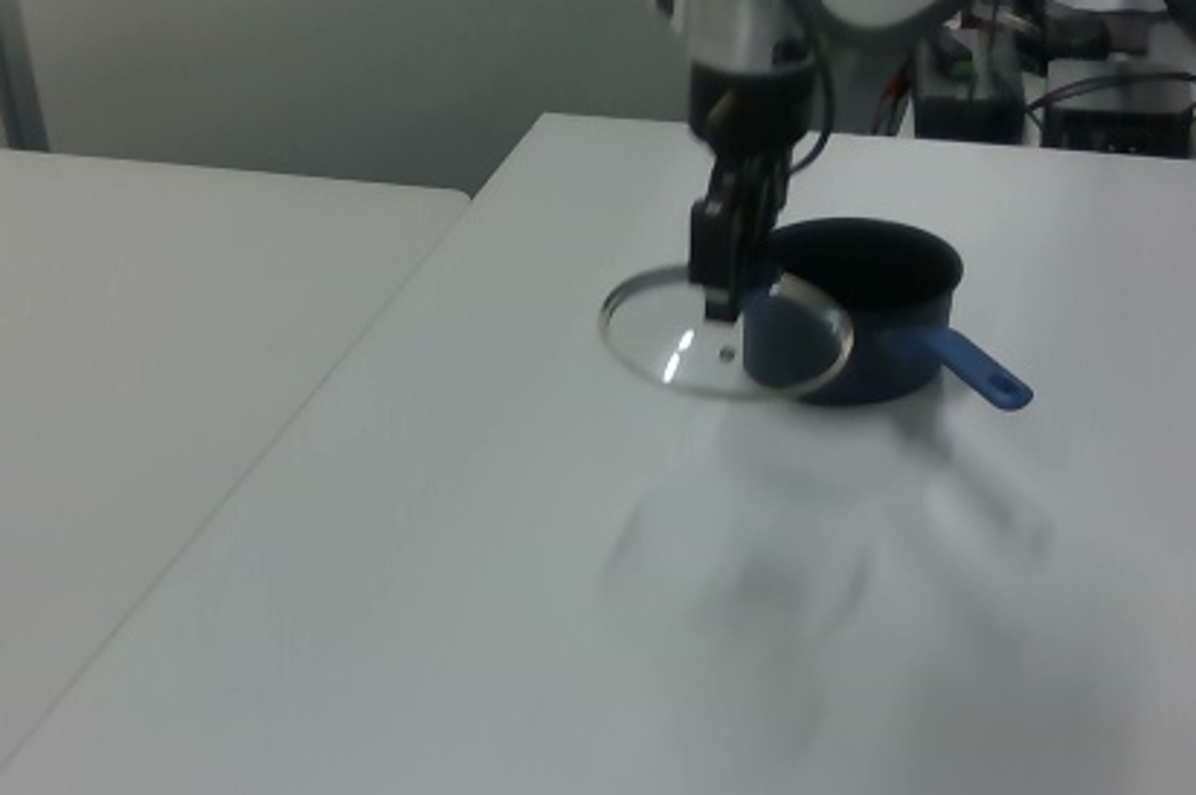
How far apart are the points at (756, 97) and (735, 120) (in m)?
0.019
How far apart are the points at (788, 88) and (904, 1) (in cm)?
16.3
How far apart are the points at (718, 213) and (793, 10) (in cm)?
12.4
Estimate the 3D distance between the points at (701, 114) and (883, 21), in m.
0.190
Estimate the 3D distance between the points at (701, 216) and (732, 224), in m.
0.020
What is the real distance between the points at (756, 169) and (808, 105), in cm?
5.0
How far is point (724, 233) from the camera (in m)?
1.078
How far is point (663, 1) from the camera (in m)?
1.099
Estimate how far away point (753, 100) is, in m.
1.051
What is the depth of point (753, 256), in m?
1.187
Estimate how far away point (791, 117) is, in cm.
106.3
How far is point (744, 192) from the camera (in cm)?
108.9
